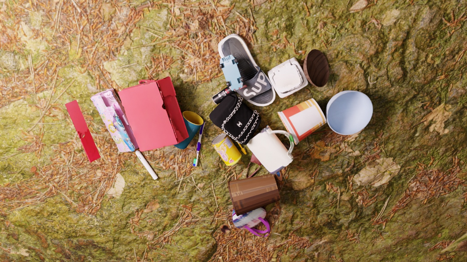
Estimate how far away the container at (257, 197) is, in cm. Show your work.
Opposite edges: (231, 199), (277, 187)
Actual size ≈ 17.6 cm
Size in pixels = √((277 - 231)² + (199 - 187)²) = 48 px
Focal length ≈ 330 px
Depth = focal length × actual size / size in pixels = 330 × 17.6 / 48 = 121.0 cm
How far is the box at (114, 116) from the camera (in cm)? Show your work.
Opposite edges: (100, 91), (132, 151)
Actual size ≈ 23.5 cm
Size in pixels = √((132 - 100)² + (151 - 91)²) = 68 px
Depth = focal length × actual size / size in pixels = 330 × 23.5 / 68 = 114.0 cm
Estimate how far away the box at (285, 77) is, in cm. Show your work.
Opposite edges: (272, 86), (302, 69)
Actual size ≈ 10.9 cm
Size in pixels = √((302 - 272)² + (86 - 69)²) = 34 px
Depth = focal length × actual size / size in pixels = 330 × 10.9 / 34 = 105.8 cm
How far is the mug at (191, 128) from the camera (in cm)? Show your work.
Opposite edges: (192, 111), (182, 149)
Actual size ≈ 13.6 cm
Size in pixels = √((192 - 182)² + (149 - 111)²) = 39 px
Depth = focal length × actual size / size in pixels = 330 × 13.6 / 39 = 115.1 cm
